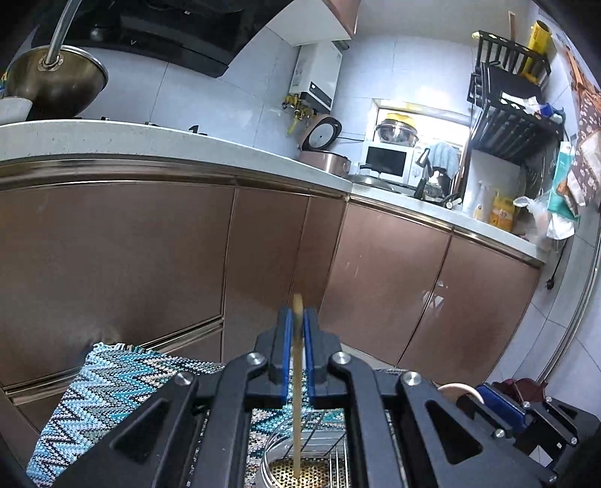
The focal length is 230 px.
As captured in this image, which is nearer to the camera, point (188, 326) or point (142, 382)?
point (142, 382)

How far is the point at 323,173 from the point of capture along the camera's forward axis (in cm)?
67.7

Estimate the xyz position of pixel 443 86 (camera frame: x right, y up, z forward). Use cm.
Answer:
(96.4, 110.0, 99.5)

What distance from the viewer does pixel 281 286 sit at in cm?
71.1

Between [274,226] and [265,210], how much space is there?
2.54 inches

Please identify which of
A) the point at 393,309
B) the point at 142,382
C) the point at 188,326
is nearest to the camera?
the point at 142,382

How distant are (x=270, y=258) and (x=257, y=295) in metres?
0.11

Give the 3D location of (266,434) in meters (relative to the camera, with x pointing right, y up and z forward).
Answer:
(-0.038, -0.224, 0.218)

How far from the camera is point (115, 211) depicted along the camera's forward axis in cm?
24.7

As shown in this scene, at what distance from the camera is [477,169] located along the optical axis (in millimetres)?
994

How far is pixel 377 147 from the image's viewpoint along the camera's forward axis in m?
1.30

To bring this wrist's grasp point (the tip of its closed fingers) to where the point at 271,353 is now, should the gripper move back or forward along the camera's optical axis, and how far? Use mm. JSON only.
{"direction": "back", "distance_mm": 46}

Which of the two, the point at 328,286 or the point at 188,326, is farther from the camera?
the point at 328,286

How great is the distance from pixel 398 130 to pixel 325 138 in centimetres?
48.3

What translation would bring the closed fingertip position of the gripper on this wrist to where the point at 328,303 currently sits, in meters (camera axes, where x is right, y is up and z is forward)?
(0.142, -0.198, 0.914)

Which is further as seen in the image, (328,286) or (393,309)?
(328,286)

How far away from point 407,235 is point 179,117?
1.02 meters

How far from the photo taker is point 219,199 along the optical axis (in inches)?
16.06

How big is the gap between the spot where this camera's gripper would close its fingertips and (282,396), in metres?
0.07

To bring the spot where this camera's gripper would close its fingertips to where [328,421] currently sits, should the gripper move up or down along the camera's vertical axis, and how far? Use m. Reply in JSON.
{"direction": "down", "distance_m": 0.192}

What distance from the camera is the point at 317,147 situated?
139.4 centimetres

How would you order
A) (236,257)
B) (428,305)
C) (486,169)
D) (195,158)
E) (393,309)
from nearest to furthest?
(195,158) → (236,257) → (428,305) → (393,309) → (486,169)

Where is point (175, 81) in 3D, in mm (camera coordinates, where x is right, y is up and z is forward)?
(-484, 683, 632)

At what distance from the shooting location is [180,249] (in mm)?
372

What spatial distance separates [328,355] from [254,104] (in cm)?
125.4

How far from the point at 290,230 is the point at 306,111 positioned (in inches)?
40.70

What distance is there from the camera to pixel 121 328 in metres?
0.30
